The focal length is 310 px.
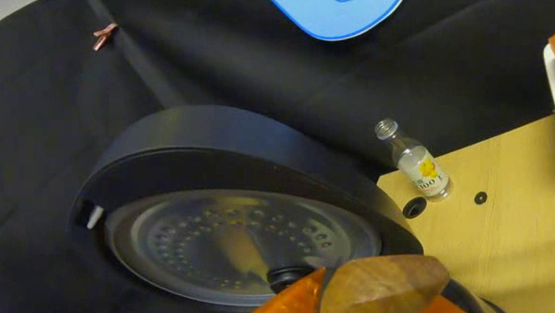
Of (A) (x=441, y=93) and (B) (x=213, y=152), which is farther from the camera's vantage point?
(A) (x=441, y=93)

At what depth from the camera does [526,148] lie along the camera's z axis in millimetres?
400

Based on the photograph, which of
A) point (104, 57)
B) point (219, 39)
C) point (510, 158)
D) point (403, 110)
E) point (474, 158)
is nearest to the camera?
point (510, 158)

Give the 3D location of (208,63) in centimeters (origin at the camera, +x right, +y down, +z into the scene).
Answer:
(-20.1, -27.9, 78.0)

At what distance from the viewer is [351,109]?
63.9 centimetres

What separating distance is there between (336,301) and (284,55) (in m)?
0.648

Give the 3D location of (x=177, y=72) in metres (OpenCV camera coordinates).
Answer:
(-0.315, -0.275, 0.857)

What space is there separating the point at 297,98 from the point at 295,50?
0.131 metres

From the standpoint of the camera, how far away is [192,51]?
0.780 metres

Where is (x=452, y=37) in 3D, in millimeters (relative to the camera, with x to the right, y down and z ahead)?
(296, -239, 425)

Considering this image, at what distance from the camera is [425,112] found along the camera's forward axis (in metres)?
0.553

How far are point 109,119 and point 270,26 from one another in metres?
0.798

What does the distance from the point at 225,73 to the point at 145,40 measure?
0.340 m

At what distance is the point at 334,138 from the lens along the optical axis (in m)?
0.721

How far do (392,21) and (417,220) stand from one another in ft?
1.398

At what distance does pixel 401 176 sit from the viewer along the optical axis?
646mm

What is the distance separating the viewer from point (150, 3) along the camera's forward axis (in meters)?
0.733

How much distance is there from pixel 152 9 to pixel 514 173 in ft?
3.309

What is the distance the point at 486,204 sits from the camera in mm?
408

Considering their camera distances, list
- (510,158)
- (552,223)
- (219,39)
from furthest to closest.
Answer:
(219,39), (510,158), (552,223)

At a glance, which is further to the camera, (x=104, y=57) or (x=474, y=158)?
(x=104, y=57)

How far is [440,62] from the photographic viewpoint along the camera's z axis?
1.538ft

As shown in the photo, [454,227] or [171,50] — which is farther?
[171,50]
